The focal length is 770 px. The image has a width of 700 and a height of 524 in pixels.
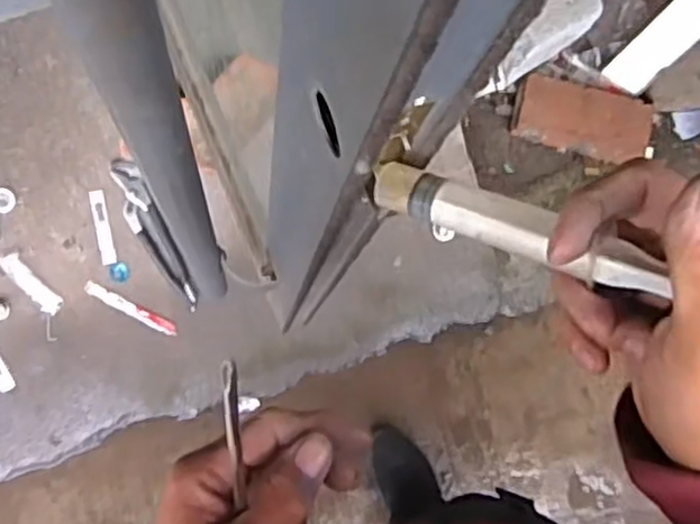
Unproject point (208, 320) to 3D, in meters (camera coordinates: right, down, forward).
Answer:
(-0.228, 0.091, 1.196)

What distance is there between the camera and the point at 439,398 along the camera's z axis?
4.189 ft

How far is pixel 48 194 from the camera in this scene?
1131mm

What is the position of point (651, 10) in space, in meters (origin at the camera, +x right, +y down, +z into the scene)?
(0.479, -0.415, 1.339)

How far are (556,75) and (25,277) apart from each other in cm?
93.0

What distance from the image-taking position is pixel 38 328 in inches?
44.48

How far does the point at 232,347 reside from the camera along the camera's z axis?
3.937 feet

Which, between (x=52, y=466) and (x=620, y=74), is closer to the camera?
(x=52, y=466)

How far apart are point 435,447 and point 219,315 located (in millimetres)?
394

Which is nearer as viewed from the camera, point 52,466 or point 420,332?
point 52,466

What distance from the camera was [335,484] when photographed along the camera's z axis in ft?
1.230

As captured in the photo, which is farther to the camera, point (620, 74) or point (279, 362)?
point (620, 74)

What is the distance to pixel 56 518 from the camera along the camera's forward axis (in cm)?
112.7

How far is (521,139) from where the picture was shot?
1.353 m

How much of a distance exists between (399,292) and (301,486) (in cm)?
95.3

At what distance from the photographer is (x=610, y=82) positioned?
53.37 inches

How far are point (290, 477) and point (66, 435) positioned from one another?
0.926m

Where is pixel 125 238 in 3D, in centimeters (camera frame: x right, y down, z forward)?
(-35.5, -3.7, 116.2)

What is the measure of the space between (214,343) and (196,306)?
0.211 ft

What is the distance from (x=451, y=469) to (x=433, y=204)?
986mm

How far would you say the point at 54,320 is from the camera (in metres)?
1.138
